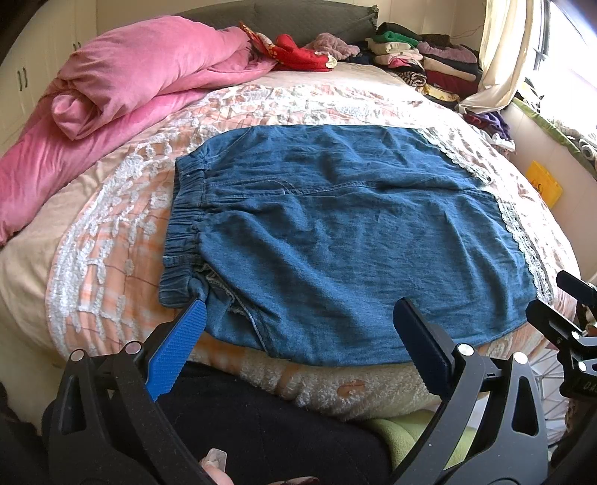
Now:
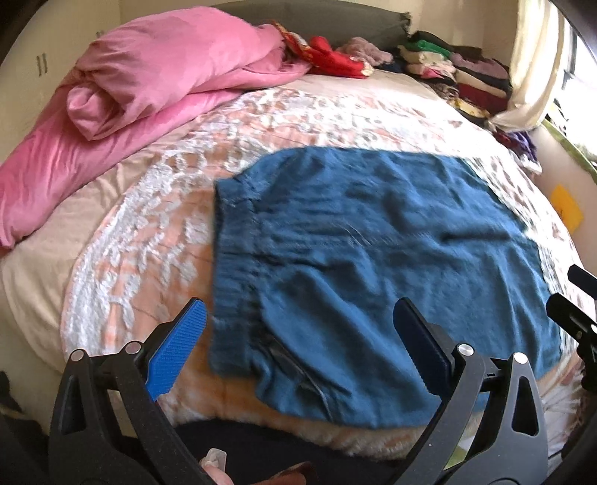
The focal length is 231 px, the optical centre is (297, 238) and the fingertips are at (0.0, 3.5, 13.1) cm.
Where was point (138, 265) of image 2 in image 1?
[111, 231]
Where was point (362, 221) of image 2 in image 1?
[297, 176]
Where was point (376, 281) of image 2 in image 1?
[306, 222]
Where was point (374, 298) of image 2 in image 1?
[304, 235]
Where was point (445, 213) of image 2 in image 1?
[381, 166]
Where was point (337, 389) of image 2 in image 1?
[264, 312]
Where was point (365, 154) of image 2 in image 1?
[309, 128]
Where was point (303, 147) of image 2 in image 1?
[251, 127]
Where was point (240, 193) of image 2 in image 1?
[194, 165]
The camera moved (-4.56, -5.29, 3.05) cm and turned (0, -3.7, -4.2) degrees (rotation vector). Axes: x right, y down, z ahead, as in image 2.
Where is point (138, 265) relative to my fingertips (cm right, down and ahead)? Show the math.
Match in image 1: (111, 231)
Lens distortion: too large to triangulate
Depth ≈ 19.9 cm
Right of the camera ≈ -16.8 cm
Down from the camera ≈ 2.8 cm
Offset = (right, down, depth) - fingertips = (-16.8, 2.8, 19.9) - (0.0, 3.5, 13.1) = (-16.8, -0.7, 6.8) cm
Would the fingertips close on that exact spot? no
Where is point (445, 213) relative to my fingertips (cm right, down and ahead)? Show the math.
Match in image 1: (381, 166)
Lens distortion: too large to triangulate
Depth ≈ 23.3 cm
Right of the camera ≈ 17.6 cm
Down from the camera ≈ -3.0 cm
Offset = (right, down, depth) - fingertips = (17.6, -3.0, 23.3) - (0.0, 3.5, 13.1) = (17.6, -6.5, 10.2) cm
Would the fingertips close on that exact spot? no
